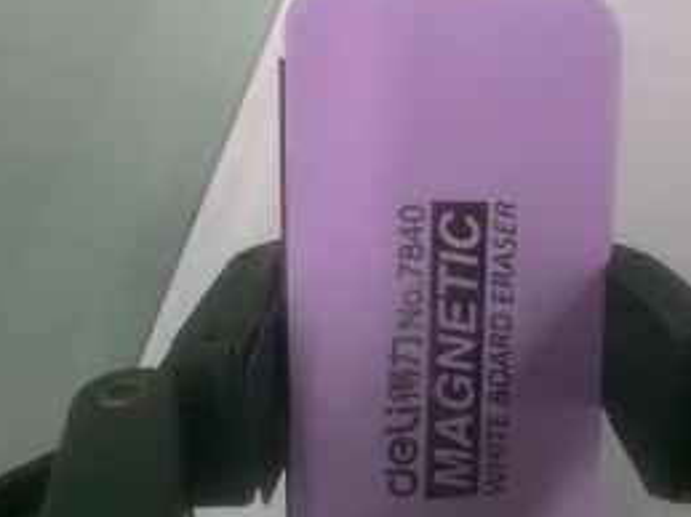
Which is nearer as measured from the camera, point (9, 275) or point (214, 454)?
point (214, 454)

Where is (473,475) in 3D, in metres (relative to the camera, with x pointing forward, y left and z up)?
(0.075, -0.017, -0.028)

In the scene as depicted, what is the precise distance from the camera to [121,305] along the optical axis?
151 mm

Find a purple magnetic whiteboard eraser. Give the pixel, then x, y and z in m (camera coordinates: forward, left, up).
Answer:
(449,275), at (0.077, -0.014, -0.002)

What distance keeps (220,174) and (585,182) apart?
0.388 feet

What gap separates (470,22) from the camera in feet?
0.254

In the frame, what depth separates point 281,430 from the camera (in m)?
0.077

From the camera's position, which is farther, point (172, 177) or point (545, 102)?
point (172, 177)

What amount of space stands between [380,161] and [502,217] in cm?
1.8

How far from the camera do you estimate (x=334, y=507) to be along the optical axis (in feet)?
0.246

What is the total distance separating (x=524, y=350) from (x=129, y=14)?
0.120 meters

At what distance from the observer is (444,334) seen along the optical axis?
0.076 meters

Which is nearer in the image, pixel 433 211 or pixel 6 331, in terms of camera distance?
pixel 433 211

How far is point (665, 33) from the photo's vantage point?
181 mm

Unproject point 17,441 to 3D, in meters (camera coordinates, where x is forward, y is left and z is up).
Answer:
(0.131, 0.072, -0.040)

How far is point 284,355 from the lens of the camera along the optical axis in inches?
3.15

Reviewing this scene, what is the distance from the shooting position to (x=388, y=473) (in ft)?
0.246

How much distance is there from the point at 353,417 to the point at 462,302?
2.1 centimetres
